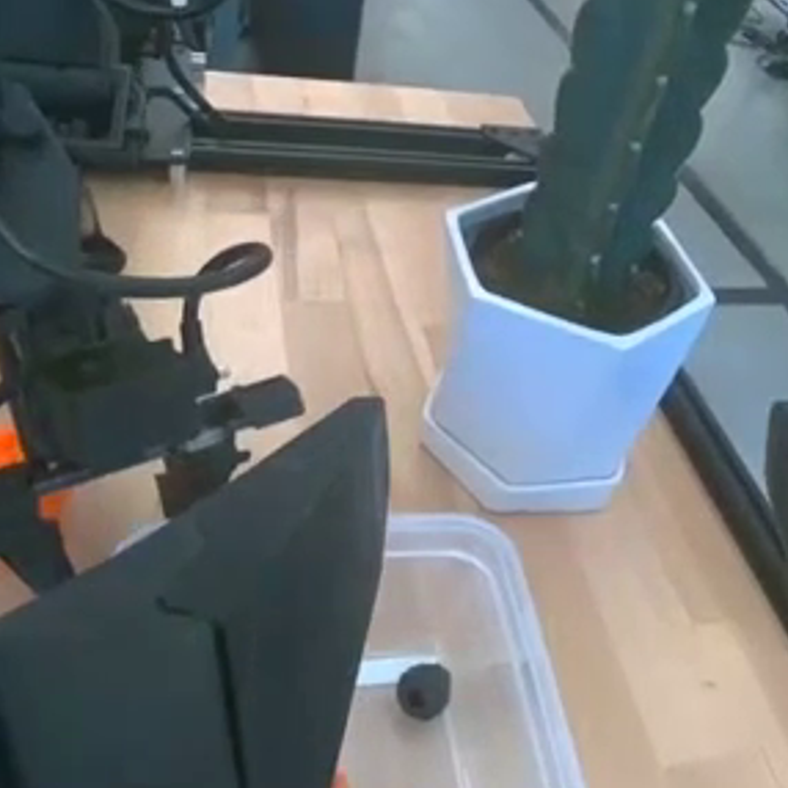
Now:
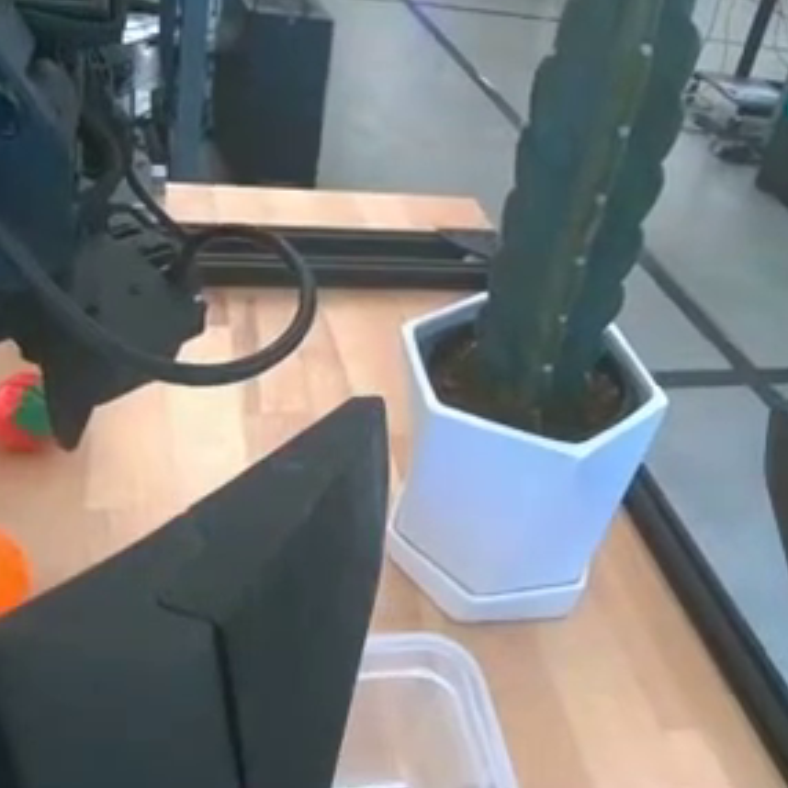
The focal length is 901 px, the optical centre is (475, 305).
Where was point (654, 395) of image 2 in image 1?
[700, 292]
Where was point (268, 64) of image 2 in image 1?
out of view
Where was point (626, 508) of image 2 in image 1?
[664, 410]
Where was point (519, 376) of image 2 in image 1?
[565, 266]
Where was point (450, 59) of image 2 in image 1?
out of view
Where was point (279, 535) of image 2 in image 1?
on the gripper
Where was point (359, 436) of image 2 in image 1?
on the gripper
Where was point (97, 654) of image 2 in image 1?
on the gripper
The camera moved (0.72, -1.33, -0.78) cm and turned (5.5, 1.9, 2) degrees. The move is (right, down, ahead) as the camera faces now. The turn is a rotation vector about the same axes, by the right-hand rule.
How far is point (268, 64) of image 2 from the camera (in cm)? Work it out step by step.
In image 1: out of view, so can't triangulate
Estimated depth ≈ 256.9 cm
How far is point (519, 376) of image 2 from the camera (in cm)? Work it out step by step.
In image 1: (565, 266)
Lens distortion: small
With the camera's turn undone = (565, 266) rotated by (-5.5, -1.9, -2) degrees = (535, 350)
Disparity in y = 350 - 376 = -26 px
Pixels from centre = 350 - 305 = 45 px
Depth = (focal length * move down - pixels from centre * move ahead) / disparity = (901 * (-1.33) - 45 * (-0.78)) / (-26) = (-1198.33 - (-35.1)) / (-26) = -1163.23 / (-26) = 44.7 cm
